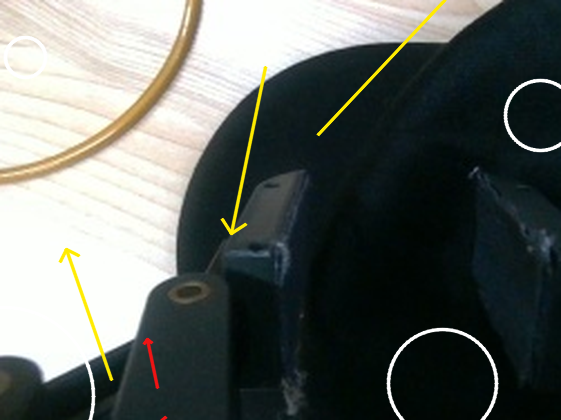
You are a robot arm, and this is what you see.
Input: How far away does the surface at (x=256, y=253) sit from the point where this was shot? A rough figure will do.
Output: 8 centimetres
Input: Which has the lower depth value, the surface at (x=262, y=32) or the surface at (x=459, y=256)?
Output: The surface at (x=459, y=256)
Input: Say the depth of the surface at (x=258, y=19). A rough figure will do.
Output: 20 centimetres
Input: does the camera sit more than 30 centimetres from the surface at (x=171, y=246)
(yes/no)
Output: No
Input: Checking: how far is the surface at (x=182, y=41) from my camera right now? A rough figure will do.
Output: 20 centimetres
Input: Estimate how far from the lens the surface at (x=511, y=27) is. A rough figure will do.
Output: 11 centimetres
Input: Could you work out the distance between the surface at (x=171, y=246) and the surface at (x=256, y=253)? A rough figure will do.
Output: 12 centimetres
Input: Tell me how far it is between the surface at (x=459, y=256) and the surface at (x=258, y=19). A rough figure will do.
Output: 13 centimetres
